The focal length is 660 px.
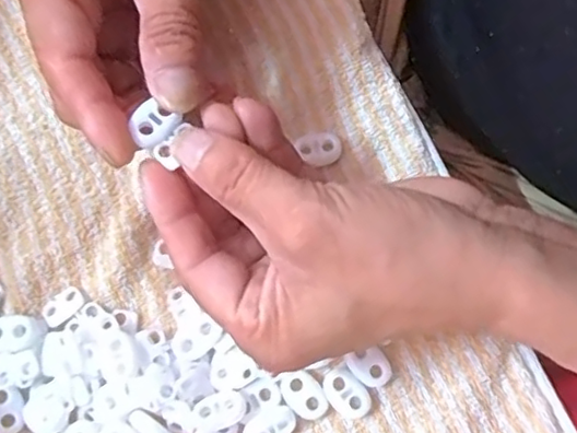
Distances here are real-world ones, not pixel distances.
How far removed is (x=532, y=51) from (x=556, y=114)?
40 mm

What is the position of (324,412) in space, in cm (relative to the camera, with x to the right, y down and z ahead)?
(1.5, 8.3, 27.8)

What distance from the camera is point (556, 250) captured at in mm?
226

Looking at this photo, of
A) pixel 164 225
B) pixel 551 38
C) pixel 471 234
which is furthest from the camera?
pixel 551 38

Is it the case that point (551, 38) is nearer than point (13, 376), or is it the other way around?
point (13, 376)

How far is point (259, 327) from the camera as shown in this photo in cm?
23.2

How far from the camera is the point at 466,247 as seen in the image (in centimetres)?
21.1

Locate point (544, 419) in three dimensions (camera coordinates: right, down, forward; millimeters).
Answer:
(109, 86, 278)

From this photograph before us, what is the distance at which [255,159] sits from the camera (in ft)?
0.75

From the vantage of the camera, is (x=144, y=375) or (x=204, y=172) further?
(x=144, y=375)

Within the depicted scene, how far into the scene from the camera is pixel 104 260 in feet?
0.97

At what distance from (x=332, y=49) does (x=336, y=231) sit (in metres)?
0.13

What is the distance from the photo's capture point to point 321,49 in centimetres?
31.4

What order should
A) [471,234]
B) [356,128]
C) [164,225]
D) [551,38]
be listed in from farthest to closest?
[551,38]
[356,128]
[164,225]
[471,234]

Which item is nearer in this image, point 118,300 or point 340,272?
point 340,272

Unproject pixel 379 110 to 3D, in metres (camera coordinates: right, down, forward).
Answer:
(0.043, -0.050, 0.310)

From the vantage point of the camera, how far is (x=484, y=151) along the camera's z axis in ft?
1.28

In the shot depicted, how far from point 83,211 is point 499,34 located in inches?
10.20

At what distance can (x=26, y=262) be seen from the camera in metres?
0.29

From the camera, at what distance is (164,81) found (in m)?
0.24

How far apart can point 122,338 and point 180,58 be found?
117mm

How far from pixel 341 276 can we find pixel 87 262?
136mm

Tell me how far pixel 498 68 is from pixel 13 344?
302 millimetres
